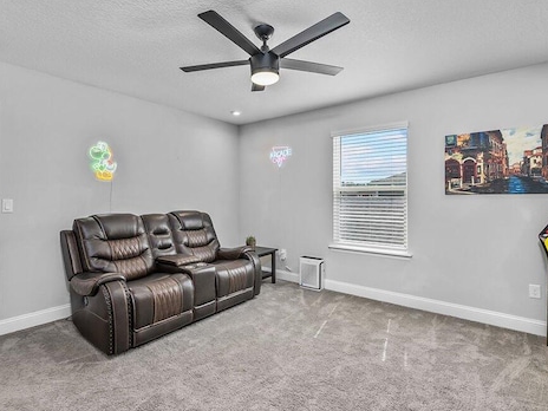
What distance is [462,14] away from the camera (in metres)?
2.29

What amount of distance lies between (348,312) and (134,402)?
240 centimetres

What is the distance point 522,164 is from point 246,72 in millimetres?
2812

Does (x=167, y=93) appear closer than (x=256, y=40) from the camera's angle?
No

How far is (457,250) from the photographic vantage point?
12.0 ft

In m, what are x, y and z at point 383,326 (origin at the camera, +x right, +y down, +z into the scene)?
(1.07, 1.20, 3.37)

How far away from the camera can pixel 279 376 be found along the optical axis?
2420 millimetres

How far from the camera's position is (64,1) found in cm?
198

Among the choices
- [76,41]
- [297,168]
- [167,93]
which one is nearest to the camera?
[76,41]

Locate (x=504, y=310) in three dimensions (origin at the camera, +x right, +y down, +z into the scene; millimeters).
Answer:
(2258, 1024, 3408)

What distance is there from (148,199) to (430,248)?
11.5 ft

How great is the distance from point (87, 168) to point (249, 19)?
252 centimetres

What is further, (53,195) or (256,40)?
(53,195)

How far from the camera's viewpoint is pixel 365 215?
4369mm

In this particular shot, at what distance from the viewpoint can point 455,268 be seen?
3671mm

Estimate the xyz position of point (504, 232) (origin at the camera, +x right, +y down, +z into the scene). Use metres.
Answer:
(2.26, 0.26, 3.39)

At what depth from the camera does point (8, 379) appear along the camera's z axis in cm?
223

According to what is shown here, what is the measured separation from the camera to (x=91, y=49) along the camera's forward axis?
2.64m

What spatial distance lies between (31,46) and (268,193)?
11.4 feet

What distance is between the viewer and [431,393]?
2.26 m

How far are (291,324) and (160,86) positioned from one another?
2974 millimetres

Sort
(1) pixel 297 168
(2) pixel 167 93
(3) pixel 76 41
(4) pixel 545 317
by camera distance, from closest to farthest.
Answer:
(3) pixel 76 41
(4) pixel 545 317
(2) pixel 167 93
(1) pixel 297 168

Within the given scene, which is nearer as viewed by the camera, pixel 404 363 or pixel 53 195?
pixel 404 363
